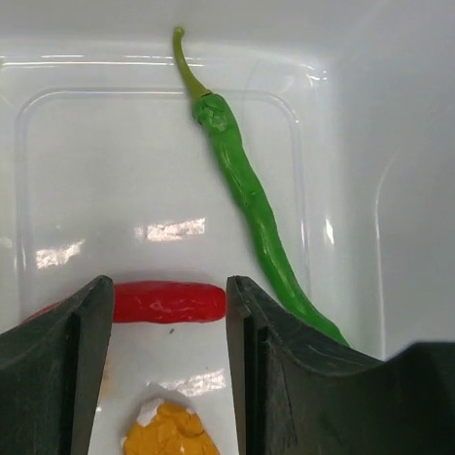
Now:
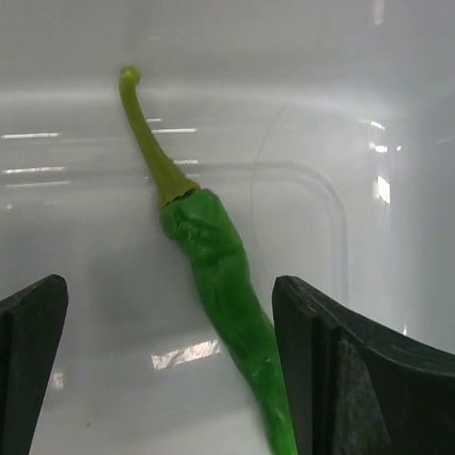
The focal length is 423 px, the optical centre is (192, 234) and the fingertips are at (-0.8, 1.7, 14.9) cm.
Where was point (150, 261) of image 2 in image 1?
[185, 138]
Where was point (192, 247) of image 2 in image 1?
[209, 122]
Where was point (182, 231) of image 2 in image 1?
[204, 113]
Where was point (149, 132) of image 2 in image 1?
[186, 65]
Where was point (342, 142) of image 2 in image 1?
[294, 82]
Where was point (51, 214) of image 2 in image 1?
[132, 107]
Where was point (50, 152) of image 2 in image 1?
[132, 75]
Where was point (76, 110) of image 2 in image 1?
[148, 51]
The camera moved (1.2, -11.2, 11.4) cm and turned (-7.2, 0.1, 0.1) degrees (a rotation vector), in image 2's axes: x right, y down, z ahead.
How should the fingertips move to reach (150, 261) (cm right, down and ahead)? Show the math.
In image 1: (185, 138)
Lens distortion: small
Without the rotation = (185, 138) rotated by (7.2, -0.1, -0.1) degrees = (184, 80)
Shift in y = 80 − 261 = -181 px
Pixels from centre = 80 − 234 = -154 px
Depth = (focal length × move down − pixels from centre × move ahead) ÷ shift = (423 × (-11.2) − (-154) × 11.4) ÷ (-181) = (-4737.6 − (-1755.6)) ÷ (-181) = -2982 ÷ (-181) = 16.5 cm
Right of the camera = (x − centre x) × depth ÷ focal length = (150 − 192) × 16.5 ÷ 423 = -1.6 cm
Down from the camera = (y − centre y) × depth ÷ focal length = (261 − 234) × 16.5 ÷ 423 = 1.1 cm
Offset = (right, down, depth) − fingertips = (-1.6, 1.1, 16.5) − (-0.8, 1.7, 14.9) = (-0.8, -0.6, 1.6) cm
Is that point where the fingertips would close? no
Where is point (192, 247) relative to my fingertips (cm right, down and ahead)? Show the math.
In image 1: (209, 122)
Lens distortion: small
Without the rotation = (209, 122) rotated by (7.2, -0.1, -0.1) degrees = (209, 63)
Shift in y = 63 − 247 = -184 px
Pixels from centre = 63 − 234 = -171 px
Depth = (focal length × move down − pixels from centre × move ahead) ÷ shift = (423 × (-11.2) − (-171) × 11.4) ÷ (-184) = (-4737.6 − (-1949.4)) ÷ (-184) = -2788.2 ÷ (-184) = 15.2 cm
Right of the camera = (x − centre x) × depth ÷ focal length = (192 − 192) × 15.2 ÷ 423 = 0.0 cm
Down from the camera = (y − centre y) × depth ÷ focal length = (247 − 234) × 15.2 ÷ 423 = 0.5 cm
Offset = (right, down, depth) − fingertips = (0.0, 0.5, 15.2) − (-0.8, 1.7, 14.9) = (0.8, -1.2, 0.3) cm
Is that point where the fingertips would close? maybe
